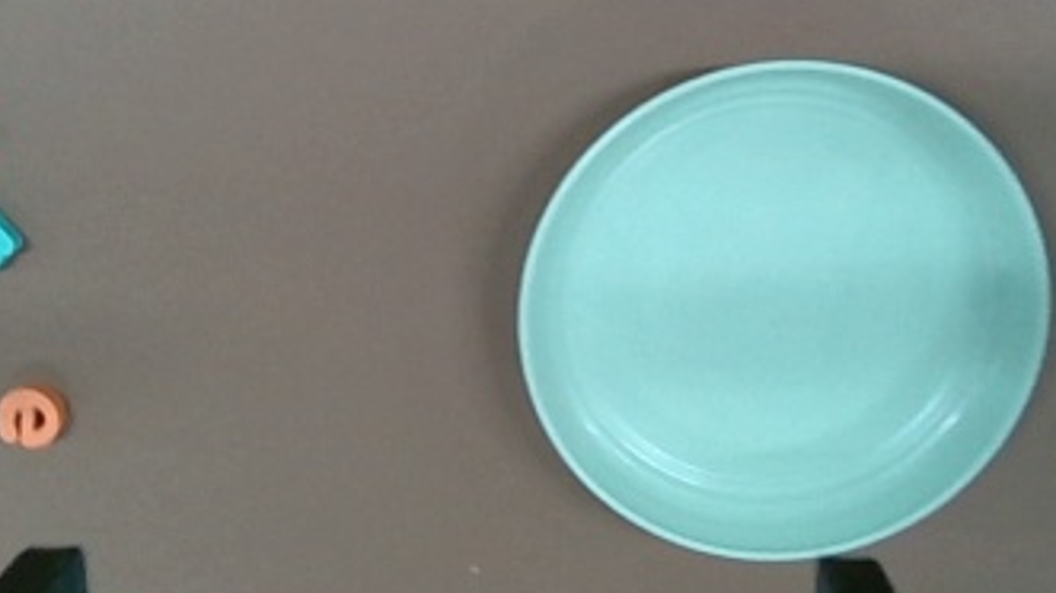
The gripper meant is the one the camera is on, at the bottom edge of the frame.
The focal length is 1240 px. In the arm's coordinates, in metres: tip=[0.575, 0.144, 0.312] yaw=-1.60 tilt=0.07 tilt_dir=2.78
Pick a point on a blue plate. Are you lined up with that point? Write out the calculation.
Blue plate: at (786, 304)
Going straight down, the gripper lands at: (526, 140)
Error right in the image ≈ 0.100 m
Error up in the image ≈ -0.065 m
Image right, in the arm's axes = (cos(yaw), sin(yaw)) = (cos(-1.60), sin(-1.60)) = (-0.029, -1.000)
Image up, in the arm's axes = (-sin(yaw), cos(yaw)) = (1.000, -0.029)
Move = error right × image right + error up × image up = 0.100 × (-0.029, -1.000) + (-0.065) × (1.000, -0.029) = (-0.068, -0.098) m
New position = tip + move = (0.575, 0.144) + (-0.068, -0.098) = (0.507, 0.046) m
Length of the move = √((-0.068)² + (-0.098)²) = 0.119 m
Lined up (within 0.02 m)? 0.119 ≥ 0.02, so no
